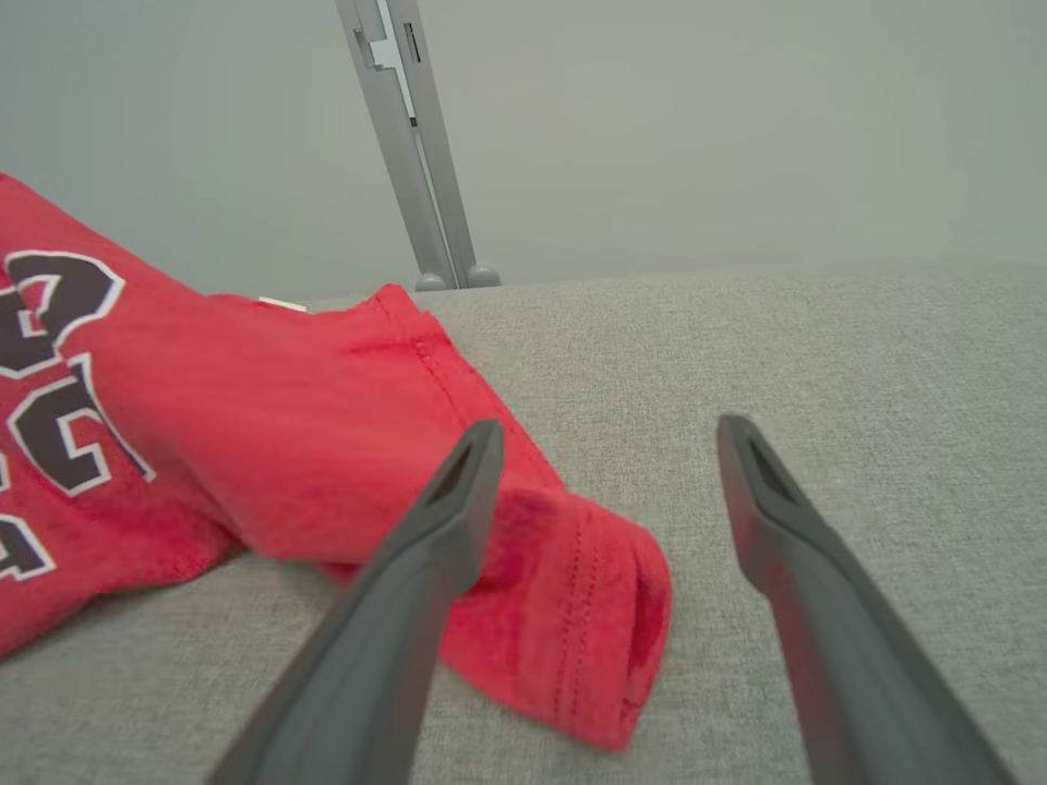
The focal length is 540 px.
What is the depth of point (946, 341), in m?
0.269
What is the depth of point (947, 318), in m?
0.288
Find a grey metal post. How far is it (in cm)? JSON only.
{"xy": [417, 174], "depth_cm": 61.5}
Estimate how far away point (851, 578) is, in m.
0.071
